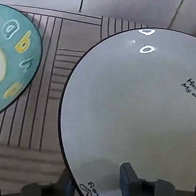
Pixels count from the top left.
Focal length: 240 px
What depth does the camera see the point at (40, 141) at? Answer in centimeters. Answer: 21.4
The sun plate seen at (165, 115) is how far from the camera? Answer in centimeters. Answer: 18.6
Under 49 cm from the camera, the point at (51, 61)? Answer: Yes
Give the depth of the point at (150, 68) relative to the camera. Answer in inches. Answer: 7.6
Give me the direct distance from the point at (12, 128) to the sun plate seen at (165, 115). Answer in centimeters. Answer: 13.3
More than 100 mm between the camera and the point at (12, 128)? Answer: Yes
